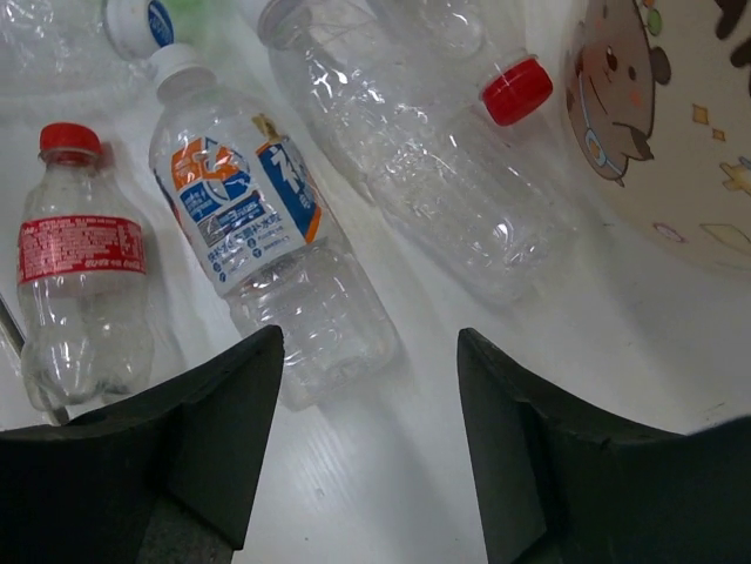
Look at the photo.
In the camera frame (x right, y down, z forward), what are the coordinates of the red label if the origin is placed at the point where the gripper's fingertips meet? Use meters.
Answer:
(-0.155, -0.037, 0.085)
Position of the bottle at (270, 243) w.r.t. the fingertips, camera axes x right, y down, z forward, in meters.
Answer:
(-0.047, -0.035, 0.061)
